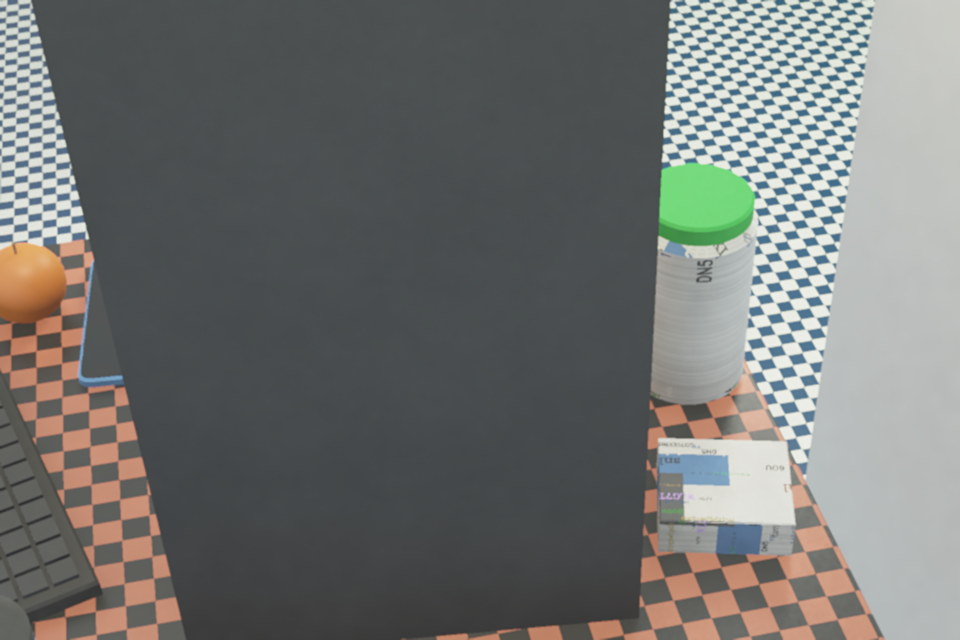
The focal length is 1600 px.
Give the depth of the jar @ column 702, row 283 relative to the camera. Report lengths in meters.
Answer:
About 1.016 m.
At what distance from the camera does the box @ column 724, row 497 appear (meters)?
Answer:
About 0.988 m.
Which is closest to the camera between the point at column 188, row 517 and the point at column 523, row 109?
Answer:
The point at column 523, row 109.
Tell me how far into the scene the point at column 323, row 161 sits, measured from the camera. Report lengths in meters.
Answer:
About 0.723 m.
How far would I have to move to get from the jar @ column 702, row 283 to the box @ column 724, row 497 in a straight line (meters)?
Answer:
About 0.136 m.
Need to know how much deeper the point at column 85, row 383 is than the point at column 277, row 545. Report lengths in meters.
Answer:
About 0.235 m.
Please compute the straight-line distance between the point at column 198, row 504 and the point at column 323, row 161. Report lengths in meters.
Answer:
About 0.233 m.
